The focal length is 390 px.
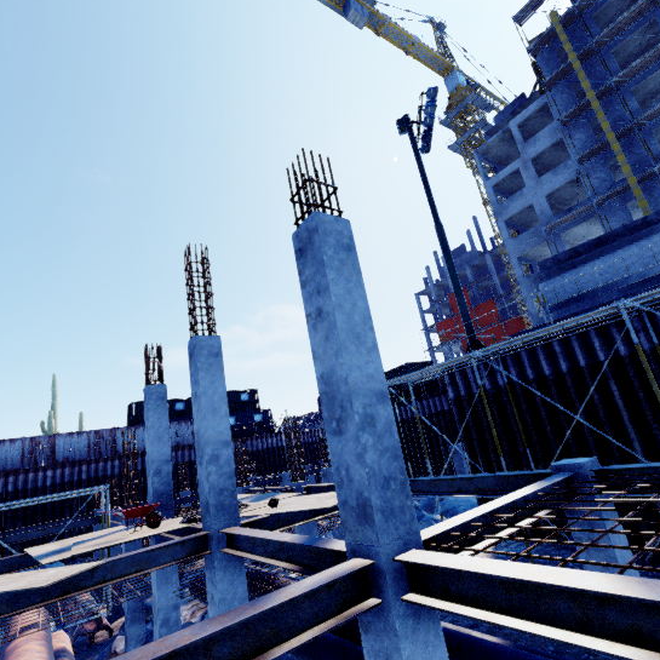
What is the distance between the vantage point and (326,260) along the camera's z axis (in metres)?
4.90

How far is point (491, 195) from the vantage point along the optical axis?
1546 inches

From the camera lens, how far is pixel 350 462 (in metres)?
4.36

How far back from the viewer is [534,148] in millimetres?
35985

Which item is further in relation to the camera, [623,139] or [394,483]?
[623,139]

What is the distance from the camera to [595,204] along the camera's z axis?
3121cm

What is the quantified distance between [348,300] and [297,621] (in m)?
3.36

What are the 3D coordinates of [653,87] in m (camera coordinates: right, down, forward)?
(25.62, -19.20, 31.29)

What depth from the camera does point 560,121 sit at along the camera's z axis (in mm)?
33094

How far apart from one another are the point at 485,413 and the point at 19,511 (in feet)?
93.3

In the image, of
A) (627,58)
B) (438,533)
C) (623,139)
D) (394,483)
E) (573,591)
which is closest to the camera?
(573,591)

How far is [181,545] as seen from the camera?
24.6 ft

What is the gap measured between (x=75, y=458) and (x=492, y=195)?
43.4 m

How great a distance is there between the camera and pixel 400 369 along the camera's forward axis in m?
28.6

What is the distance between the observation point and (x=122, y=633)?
14840 millimetres

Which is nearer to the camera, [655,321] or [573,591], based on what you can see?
[573,591]

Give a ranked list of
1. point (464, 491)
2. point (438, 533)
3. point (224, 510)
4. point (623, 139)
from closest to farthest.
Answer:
point (438, 533)
point (224, 510)
point (464, 491)
point (623, 139)

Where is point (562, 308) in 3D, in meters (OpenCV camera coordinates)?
(8.75, -0.82, 14.76)

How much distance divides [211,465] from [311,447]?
35.8m

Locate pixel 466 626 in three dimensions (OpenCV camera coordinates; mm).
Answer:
(3330, 7234, 9470)

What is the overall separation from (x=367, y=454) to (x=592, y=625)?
220 cm

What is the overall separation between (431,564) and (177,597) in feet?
35.3

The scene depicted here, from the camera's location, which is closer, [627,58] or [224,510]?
[224,510]
